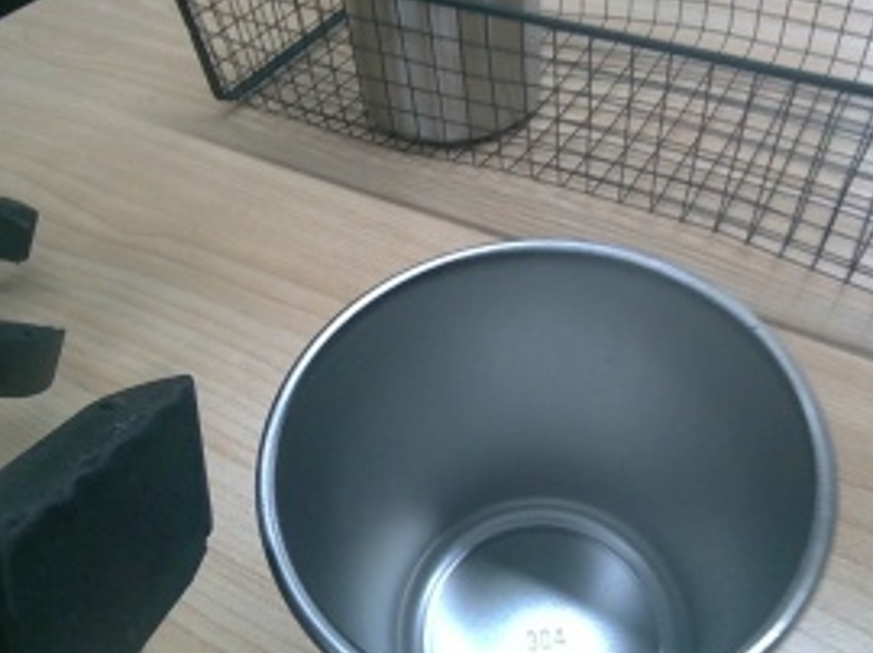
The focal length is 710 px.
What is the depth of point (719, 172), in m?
0.302
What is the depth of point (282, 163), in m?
0.334
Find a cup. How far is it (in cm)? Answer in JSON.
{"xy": [544, 460], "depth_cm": 16.1}
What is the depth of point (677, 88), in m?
0.345
